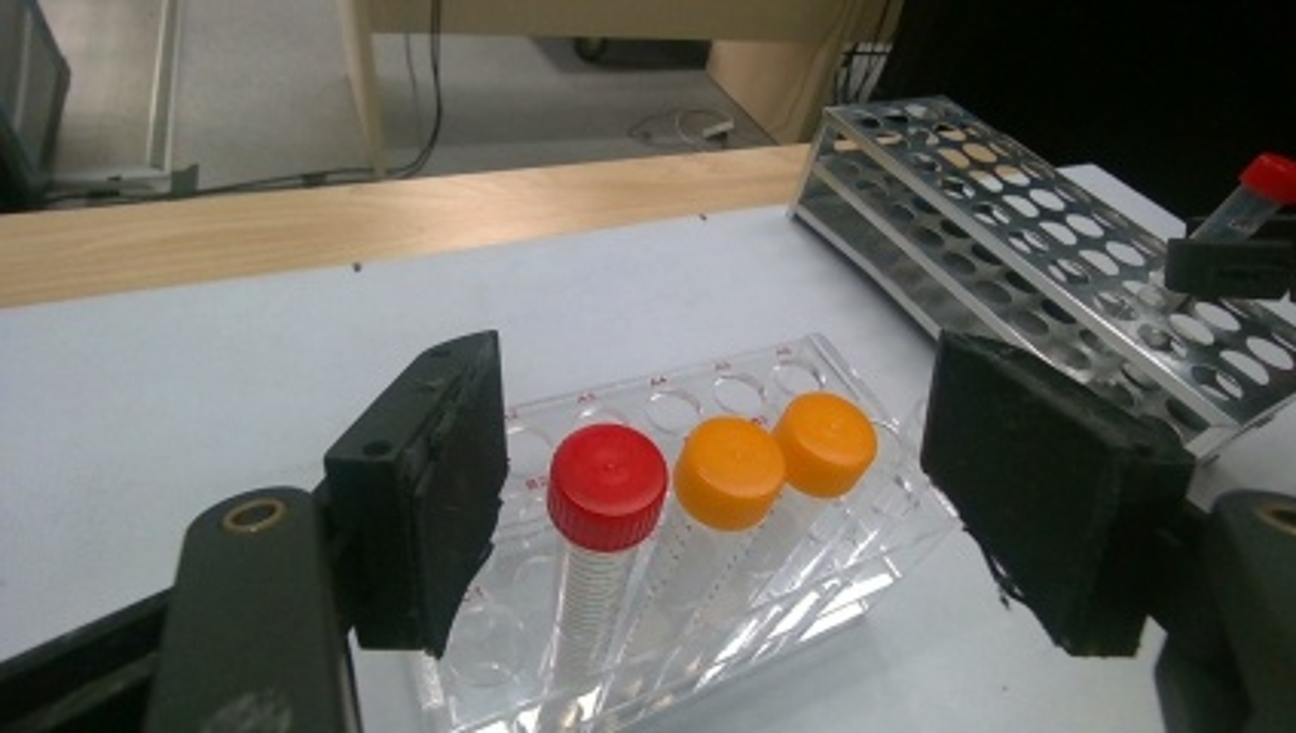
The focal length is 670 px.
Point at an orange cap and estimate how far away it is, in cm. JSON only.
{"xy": [732, 459], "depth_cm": 12.8}
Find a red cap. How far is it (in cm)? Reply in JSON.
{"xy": [609, 465], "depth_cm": 11.5}
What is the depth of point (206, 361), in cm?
27.0
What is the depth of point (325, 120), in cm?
172.9
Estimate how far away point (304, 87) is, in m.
1.835
